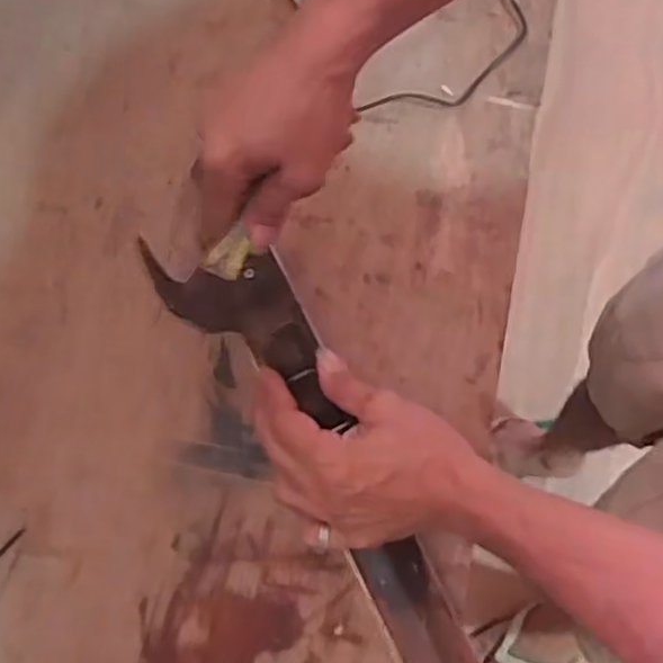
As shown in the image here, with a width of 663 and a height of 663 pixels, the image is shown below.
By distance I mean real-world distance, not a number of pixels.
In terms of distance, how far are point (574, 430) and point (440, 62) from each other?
2.094 feet

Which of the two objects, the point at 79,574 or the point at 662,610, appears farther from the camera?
the point at 79,574

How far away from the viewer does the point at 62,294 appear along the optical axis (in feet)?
1.941

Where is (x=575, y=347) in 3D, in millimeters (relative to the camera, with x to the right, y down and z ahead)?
(418, 24, 1321)

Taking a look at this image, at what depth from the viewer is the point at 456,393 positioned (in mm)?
576

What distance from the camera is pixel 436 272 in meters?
0.590

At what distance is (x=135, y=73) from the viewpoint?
0.621 m

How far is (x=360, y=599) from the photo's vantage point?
21.63 inches

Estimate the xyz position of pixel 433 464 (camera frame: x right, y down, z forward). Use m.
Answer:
(0.061, 0.079, 0.469)

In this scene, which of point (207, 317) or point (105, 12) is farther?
point (105, 12)

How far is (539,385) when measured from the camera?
1.300m

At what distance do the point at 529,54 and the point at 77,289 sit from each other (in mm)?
430

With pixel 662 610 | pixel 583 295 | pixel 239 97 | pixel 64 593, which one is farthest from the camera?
pixel 583 295

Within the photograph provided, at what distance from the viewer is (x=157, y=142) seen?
61.3 centimetres

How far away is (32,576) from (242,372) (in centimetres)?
20.5

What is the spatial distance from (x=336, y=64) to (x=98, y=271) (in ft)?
0.983

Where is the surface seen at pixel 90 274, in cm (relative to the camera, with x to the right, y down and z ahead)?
(-19.4, -4.6, 59.5)

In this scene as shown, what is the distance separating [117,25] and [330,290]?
1.026 ft

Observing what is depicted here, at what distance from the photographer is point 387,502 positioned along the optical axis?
1.553 feet

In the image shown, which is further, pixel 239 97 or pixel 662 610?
pixel 239 97

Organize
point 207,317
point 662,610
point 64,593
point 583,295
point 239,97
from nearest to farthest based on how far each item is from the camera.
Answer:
point 662,610 < point 239,97 < point 207,317 < point 64,593 < point 583,295

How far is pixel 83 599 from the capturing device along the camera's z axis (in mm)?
545

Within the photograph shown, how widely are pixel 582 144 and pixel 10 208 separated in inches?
42.60
